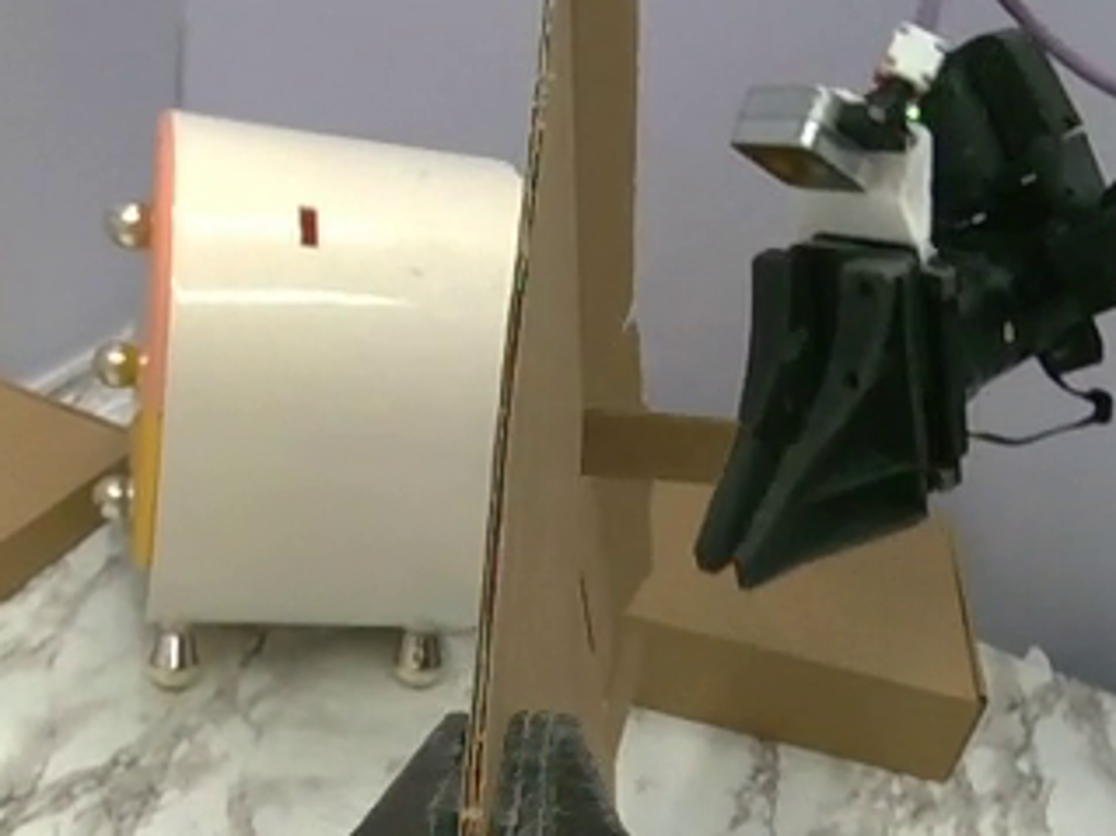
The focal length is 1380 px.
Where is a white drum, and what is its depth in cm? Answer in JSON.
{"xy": [313, 365], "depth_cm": 57.4}
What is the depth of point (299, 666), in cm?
71.9
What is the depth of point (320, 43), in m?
0.90
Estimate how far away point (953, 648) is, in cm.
74.8
